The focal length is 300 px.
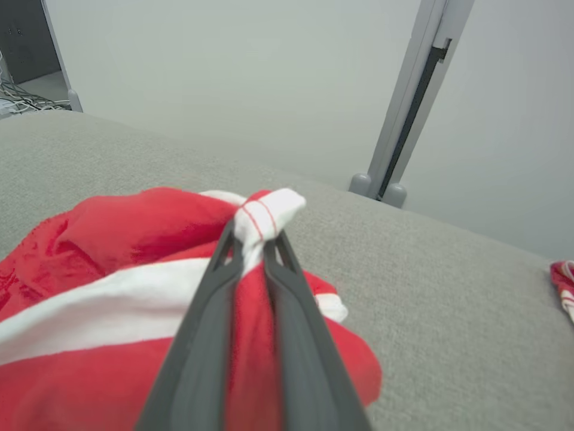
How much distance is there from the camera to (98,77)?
0.812 m

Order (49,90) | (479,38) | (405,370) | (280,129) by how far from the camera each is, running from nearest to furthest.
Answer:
(405,370), (479,38), (280,129), (49,90)

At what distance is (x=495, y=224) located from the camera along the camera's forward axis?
1.876 ft

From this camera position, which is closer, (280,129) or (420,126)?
(420,126)

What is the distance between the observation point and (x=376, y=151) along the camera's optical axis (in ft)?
1.945

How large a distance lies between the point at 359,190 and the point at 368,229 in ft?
1.166

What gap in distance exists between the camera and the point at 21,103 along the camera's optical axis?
137.7 centimetres

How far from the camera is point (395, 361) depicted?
0.190m

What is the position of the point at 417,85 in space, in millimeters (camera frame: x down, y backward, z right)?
(-222, -513, 220)

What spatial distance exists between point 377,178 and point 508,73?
260 mm

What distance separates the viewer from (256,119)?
2.166 ft

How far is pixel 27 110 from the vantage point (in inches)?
51.89

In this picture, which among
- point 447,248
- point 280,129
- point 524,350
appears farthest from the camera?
point 280,129

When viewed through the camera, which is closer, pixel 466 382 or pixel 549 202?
pixel 466 382

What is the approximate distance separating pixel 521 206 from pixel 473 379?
469 millimetres

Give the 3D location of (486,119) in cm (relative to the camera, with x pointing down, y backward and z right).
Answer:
(-15.4, -49.0, 31.8)

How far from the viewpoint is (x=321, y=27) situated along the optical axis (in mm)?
510

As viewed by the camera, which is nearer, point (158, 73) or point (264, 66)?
point (264, 66)

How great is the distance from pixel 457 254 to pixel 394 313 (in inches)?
4.62

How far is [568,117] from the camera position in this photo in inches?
17.50

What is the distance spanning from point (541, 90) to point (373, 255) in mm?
402

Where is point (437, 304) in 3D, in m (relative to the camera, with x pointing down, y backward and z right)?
(0.067, -0.234, 0.114)

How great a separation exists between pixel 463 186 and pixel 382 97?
0.219 metres
